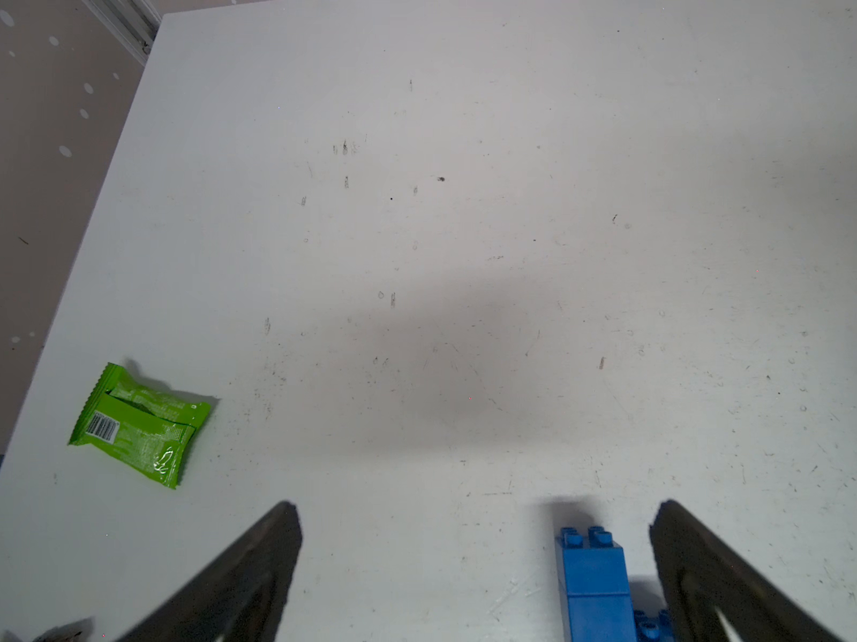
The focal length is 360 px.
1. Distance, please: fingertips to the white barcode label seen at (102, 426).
Right now, the white barcode label seen at (102, 426) is 29.3 centimetres from the gripper tips.
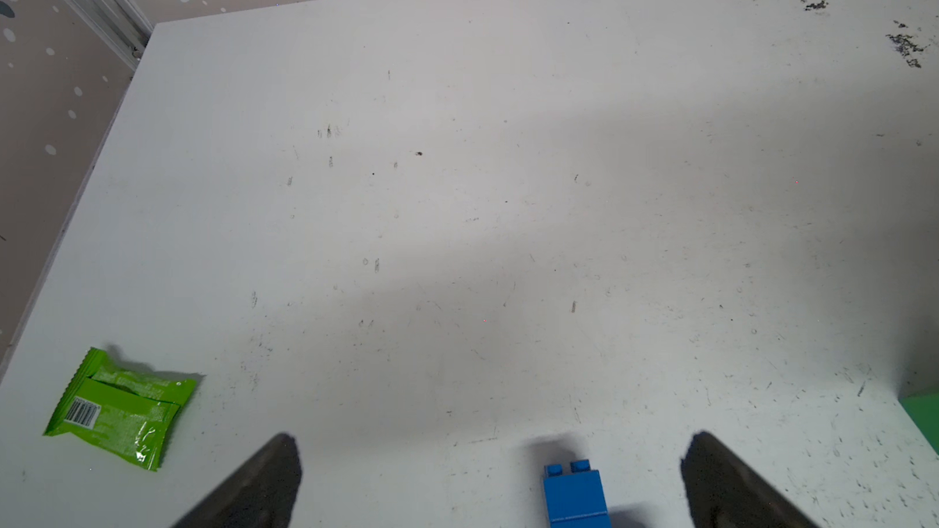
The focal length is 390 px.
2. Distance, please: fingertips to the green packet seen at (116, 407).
Right now, the green packet seen at (116, 407) is 30.7 centimetres from the gripper tips.
